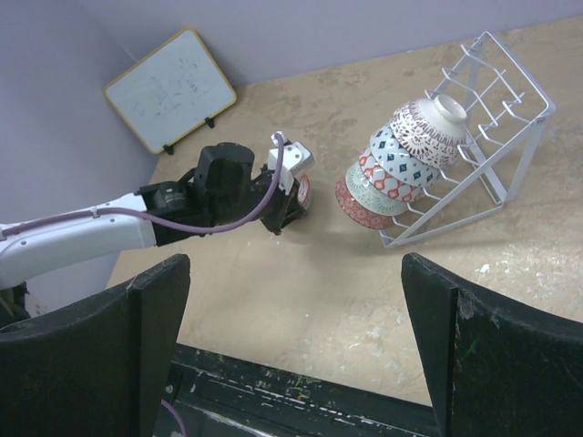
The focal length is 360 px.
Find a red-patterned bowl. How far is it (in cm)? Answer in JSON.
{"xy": [365, 218], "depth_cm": 56.0}
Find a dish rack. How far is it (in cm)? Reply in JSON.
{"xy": [483, 150], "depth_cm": 61.2}
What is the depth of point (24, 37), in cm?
77.8
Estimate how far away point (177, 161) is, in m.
0.999
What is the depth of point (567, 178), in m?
0.536
